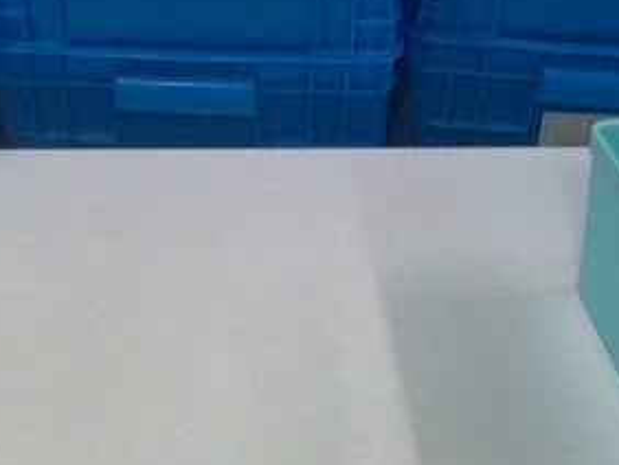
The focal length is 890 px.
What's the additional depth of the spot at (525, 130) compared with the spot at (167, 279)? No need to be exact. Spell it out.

twenty centimetres

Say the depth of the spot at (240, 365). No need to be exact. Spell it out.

forty-five centimetres

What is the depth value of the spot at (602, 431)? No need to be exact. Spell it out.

forty-three centimetres

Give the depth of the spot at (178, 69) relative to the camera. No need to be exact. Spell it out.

sixty-four centimetres

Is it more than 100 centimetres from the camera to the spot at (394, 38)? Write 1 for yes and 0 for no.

0

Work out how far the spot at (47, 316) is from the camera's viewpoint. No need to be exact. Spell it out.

forty-eight centimetres

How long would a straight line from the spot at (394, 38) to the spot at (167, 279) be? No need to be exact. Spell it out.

twenty-six centimetres

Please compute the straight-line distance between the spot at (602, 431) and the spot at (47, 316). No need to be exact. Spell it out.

twenty-eight centimetres

